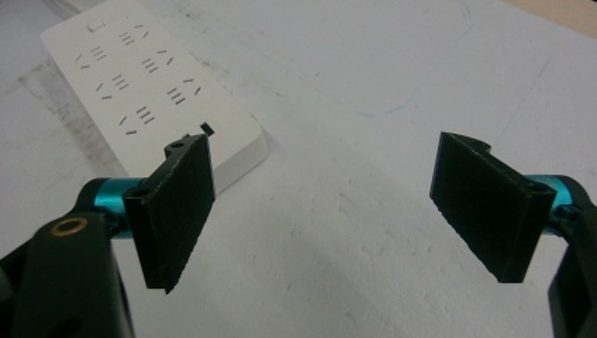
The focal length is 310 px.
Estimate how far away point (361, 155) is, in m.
0.225
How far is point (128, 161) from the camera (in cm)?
19.7
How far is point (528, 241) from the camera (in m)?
0.076
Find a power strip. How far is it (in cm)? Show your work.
Pixel: (154, 100)
Edges: (108, 141), (192, 57)
Size in the image = sqrt((192 - 108)^2 + (141 - 57)^2) = 119 px
Physical size ≈ 8.8 cm
Depth = focal length * physical size / size in the image = 310 * 8.8 / 119 = 22.9 cm
